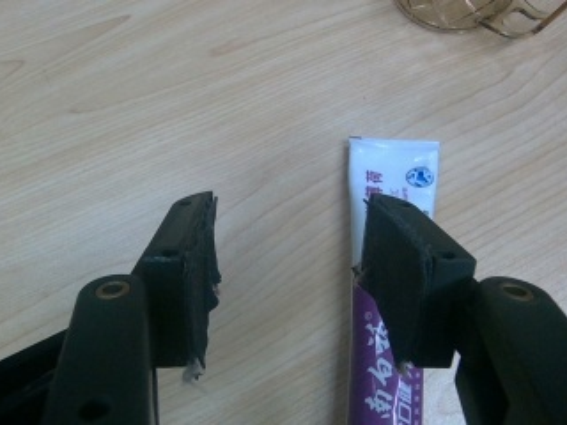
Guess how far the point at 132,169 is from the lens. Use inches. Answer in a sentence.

Judging by eye, the point at 132,169 is 8.3 inches from the camera.

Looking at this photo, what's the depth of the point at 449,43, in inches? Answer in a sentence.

Relative to the camera, the point at 449,43 sits at a depth of 9.4 inches.

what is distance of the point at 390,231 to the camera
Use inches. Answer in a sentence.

The camera sees the point at 390,231 at a depth of 3.7 inches.

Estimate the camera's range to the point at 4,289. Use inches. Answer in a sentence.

The distance from the camera to the point at 4,289 is 7.4 inches.

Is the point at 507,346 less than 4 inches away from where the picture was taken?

yes

